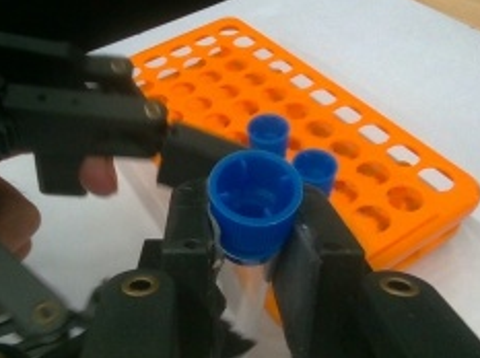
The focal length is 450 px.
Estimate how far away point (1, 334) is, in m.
0.10
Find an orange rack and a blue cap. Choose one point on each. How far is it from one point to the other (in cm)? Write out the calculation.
Orange rack: at (223, 75), depth ≈ 31.9 cm
Blue cap: at (268, 126), depth ≈ 17.5 cm
Gap across the image ≈ 5.9 cm
Depth gap = 31.9 - 17.5 = 14.4 cm
Total distance = √(gap across the image² + depth gap²) = √(5.9² + 14.4²) = 15.6 cm
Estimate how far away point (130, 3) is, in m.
0.99
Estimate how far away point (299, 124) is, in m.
0.28
